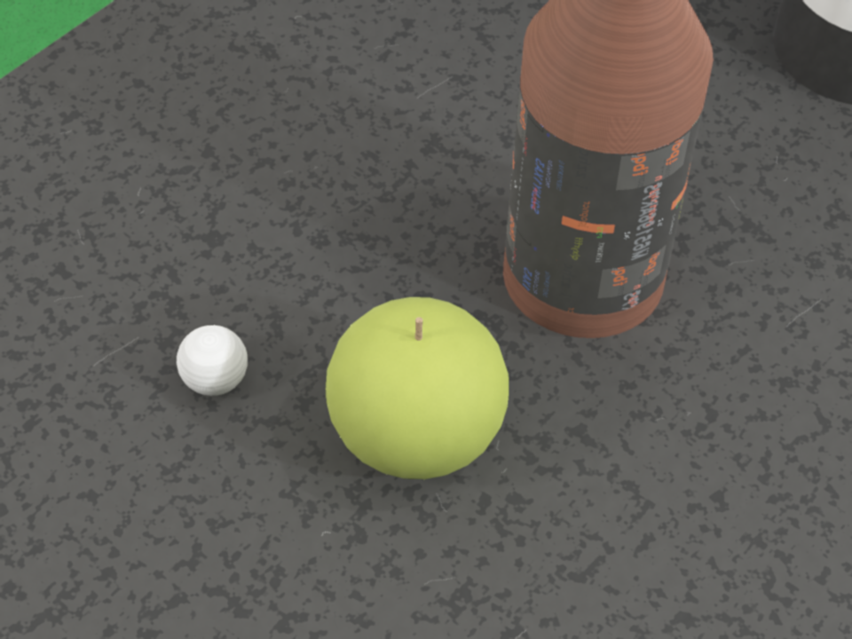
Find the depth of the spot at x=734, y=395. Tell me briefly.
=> 24.3 in, roughly.
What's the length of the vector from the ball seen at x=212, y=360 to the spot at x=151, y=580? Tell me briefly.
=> Approximately 3.3 in.
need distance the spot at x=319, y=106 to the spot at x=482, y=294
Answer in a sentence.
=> The distance is about 4.9 in.
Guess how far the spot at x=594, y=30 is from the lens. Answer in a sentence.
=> Its depth is about 20.8 in.
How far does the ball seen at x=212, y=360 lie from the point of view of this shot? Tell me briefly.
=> Maybe 23.4 in.
